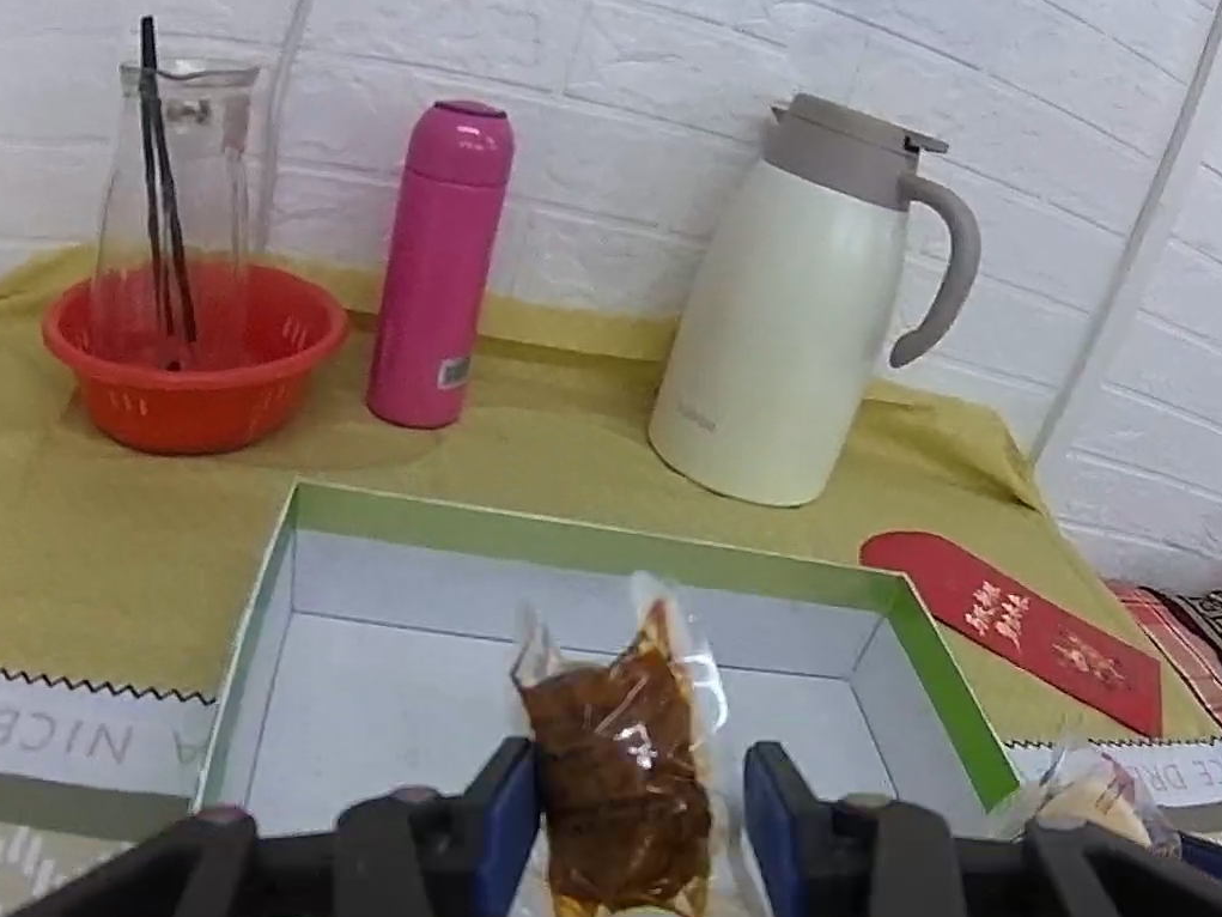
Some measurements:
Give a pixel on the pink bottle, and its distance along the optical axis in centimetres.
column 441, row 268, 49.6 cm
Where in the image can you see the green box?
column 949, row 669
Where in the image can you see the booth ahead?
Booth ahead not visible.
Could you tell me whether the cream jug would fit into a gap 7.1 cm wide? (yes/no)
No.
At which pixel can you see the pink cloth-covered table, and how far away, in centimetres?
Not found.
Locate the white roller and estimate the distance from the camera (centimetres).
Not in frame.
